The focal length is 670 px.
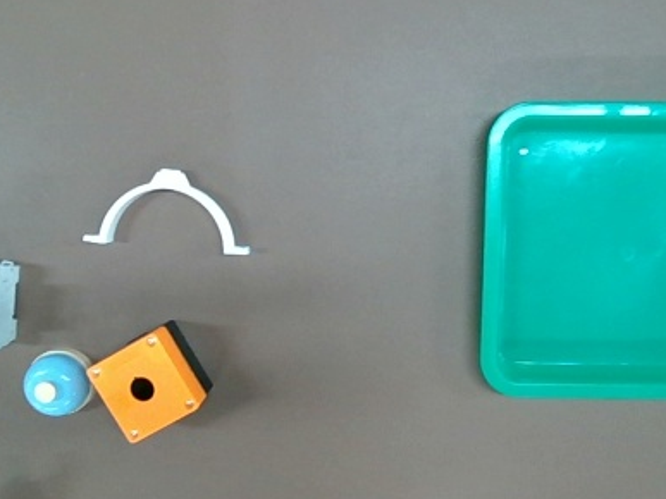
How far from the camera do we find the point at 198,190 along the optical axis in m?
0.624

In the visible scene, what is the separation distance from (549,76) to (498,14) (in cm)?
7.2

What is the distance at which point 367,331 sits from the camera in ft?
2.072

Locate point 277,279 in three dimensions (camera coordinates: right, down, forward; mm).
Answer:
(-52, 29, 630)

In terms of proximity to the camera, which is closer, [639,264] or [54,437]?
[639,264]

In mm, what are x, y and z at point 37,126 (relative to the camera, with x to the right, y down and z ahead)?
(-275, -114, 626)

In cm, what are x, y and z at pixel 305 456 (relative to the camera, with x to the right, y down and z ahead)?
(-2.7, 20.4, 64.6)

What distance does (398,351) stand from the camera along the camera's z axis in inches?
24.89

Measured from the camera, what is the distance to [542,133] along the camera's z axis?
0.607 metres

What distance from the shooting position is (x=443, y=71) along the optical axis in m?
0.606

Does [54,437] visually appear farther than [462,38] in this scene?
Yes

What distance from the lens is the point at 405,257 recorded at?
62.3cm

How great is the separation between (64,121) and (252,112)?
17.5 cm

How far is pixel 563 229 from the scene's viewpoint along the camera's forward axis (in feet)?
2.015

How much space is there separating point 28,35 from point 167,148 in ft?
0.531

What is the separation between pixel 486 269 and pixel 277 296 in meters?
0.195

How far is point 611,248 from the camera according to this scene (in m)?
0.614

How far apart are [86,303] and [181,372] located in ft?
0.424

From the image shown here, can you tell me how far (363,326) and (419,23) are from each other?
280 mm

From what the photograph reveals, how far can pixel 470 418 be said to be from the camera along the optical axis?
25.01 inches
